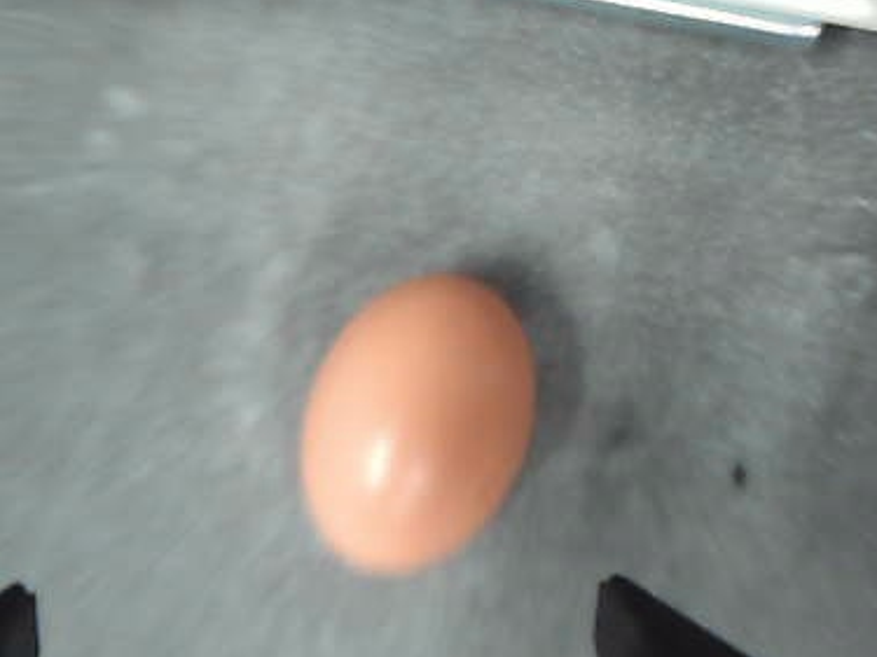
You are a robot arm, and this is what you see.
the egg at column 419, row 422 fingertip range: 7 cm.
